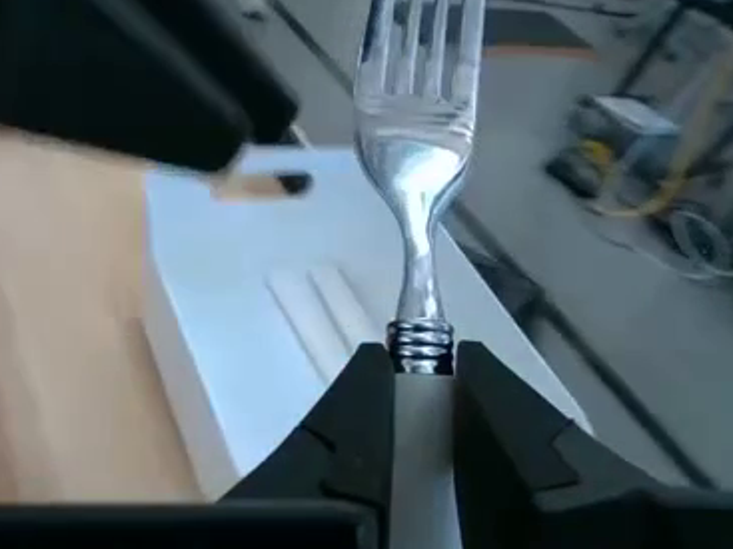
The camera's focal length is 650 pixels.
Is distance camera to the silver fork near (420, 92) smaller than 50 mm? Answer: No
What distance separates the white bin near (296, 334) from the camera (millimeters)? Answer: Around 341 mm
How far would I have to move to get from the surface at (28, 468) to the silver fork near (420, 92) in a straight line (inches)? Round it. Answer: Around 9 in
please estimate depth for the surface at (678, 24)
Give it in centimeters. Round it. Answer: Around 321 cm
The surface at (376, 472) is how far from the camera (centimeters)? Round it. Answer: Around 7 cm
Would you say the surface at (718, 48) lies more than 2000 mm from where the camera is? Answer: Yes
